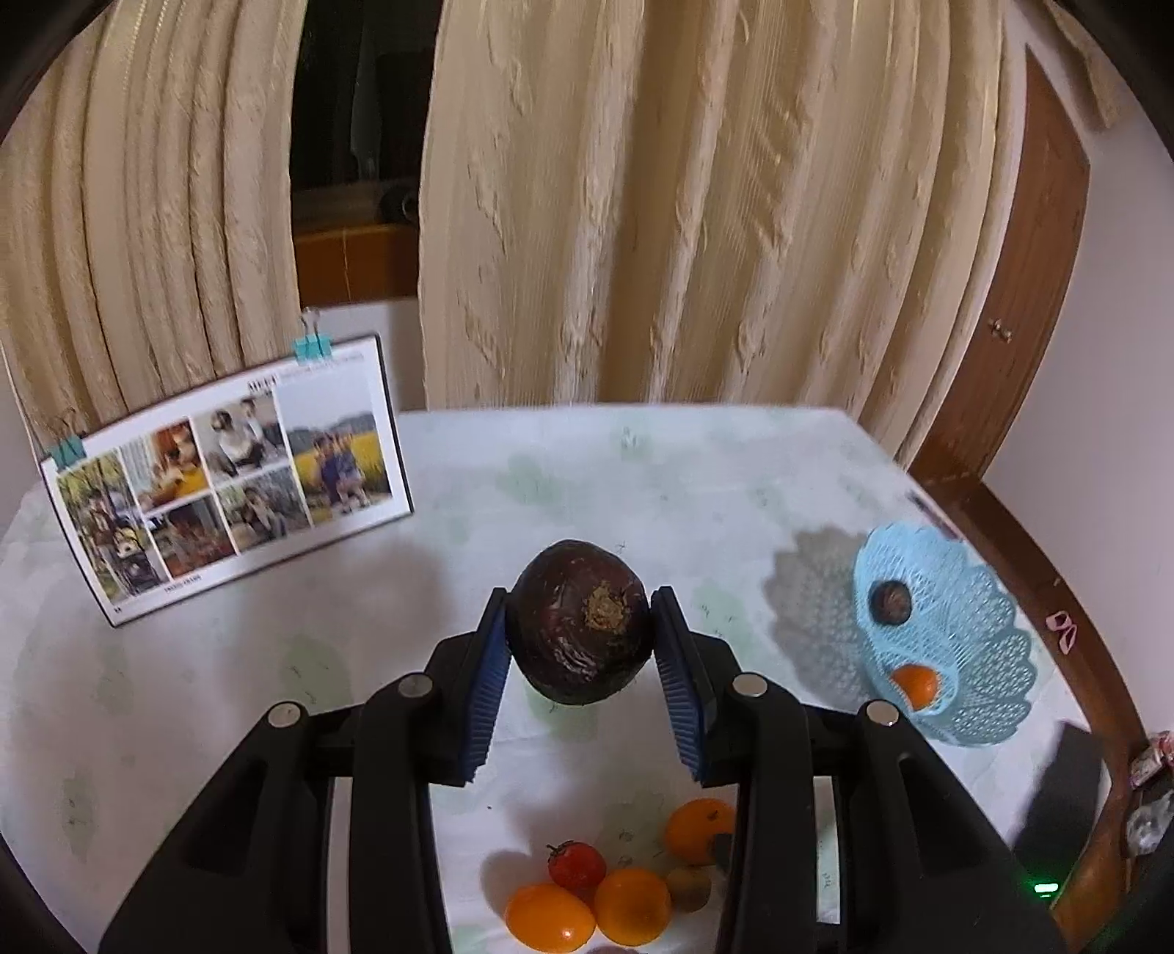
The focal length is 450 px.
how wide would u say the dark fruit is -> Around 40 mm across.
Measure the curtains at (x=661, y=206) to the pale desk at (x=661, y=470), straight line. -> Estimated: 374 mm.
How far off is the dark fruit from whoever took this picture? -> Somewhere near 107 mm.
